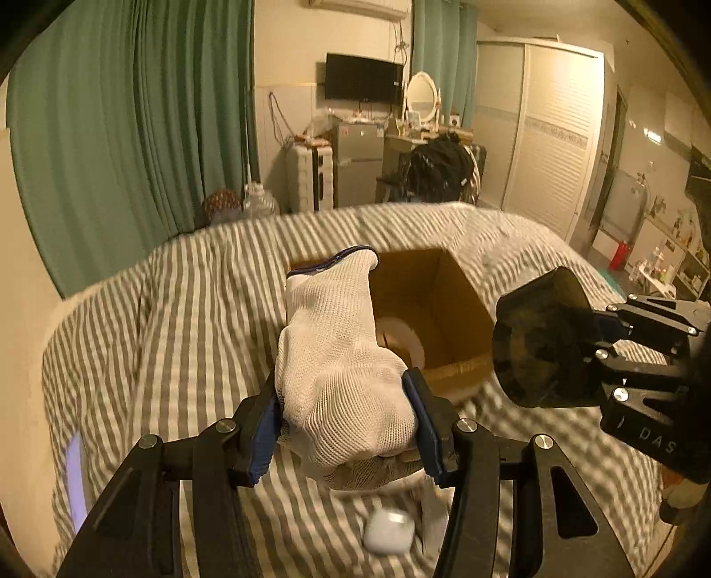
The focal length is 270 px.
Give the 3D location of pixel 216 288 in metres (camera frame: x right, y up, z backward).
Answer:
(-0.195, 0.024, -0.386)

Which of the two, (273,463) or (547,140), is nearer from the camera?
(273,463)

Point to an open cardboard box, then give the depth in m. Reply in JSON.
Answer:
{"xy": [449, 303], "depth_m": 0.362}

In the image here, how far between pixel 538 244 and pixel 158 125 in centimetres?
235.8

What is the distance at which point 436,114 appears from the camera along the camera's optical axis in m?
2.100

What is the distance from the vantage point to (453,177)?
52.27 inches

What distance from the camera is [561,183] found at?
5.392 ft

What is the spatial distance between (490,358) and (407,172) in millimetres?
1421

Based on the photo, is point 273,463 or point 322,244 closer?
point 273,463

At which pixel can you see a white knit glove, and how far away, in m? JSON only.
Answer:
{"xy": [338, 356], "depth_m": 0.107}

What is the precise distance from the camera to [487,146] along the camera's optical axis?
226.3cm

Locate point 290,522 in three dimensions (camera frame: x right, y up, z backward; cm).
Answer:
(-4.6, -18.7, -17.6)

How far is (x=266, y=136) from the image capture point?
5.971 feet

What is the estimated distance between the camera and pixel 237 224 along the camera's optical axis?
548 mm

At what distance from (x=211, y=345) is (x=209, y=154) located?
2.167 meters

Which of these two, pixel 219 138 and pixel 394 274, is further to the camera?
pixel 219 138

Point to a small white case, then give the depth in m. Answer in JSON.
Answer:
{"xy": [388, 531], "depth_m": 0.192}

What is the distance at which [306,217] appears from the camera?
1.938 feet

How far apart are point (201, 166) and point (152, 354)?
2.193m

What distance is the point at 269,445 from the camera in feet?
0.262
